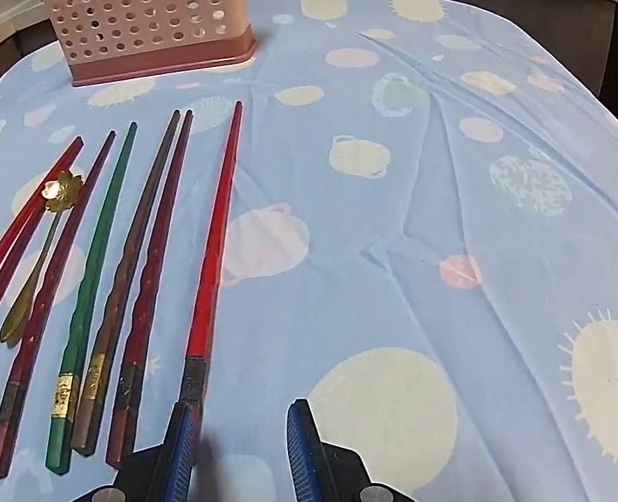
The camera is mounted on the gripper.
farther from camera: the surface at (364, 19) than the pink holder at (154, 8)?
yes
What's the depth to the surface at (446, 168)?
The surface at (446, 168) sits about 22.6 centimetres away.
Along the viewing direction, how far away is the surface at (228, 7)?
Close to 32.1 centimetres.
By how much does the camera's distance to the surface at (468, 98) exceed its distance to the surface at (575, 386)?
About 15.1 centimetres further away.
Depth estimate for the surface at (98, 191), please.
Approximately 23.0 centimetres.
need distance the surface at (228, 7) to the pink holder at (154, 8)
Looks like 6.3 centimetres.
